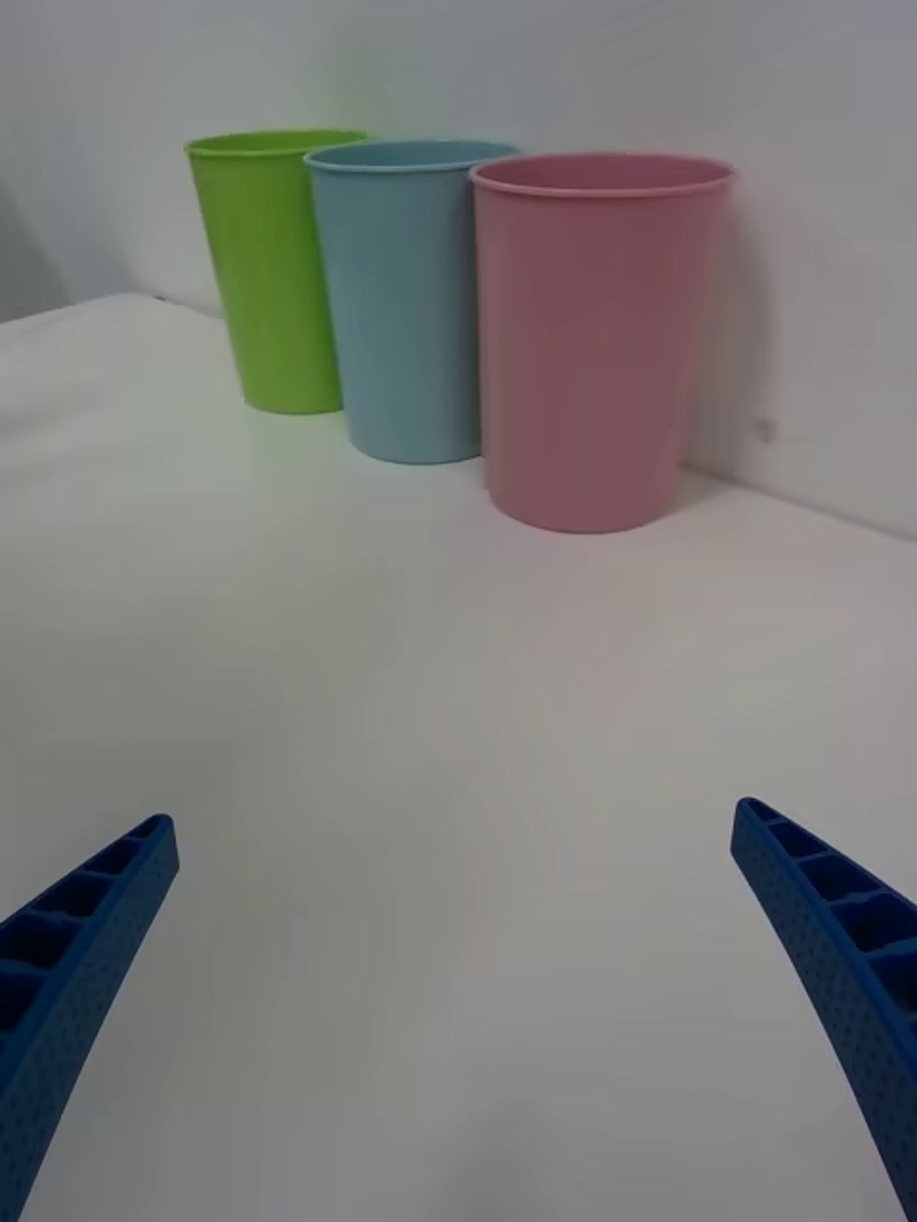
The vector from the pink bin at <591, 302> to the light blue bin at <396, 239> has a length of 16.5 cm.
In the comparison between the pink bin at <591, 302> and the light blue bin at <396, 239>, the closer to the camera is the pink bin.
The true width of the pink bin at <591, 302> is 14.2 cm.
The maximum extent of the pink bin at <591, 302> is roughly 26.6 cm.
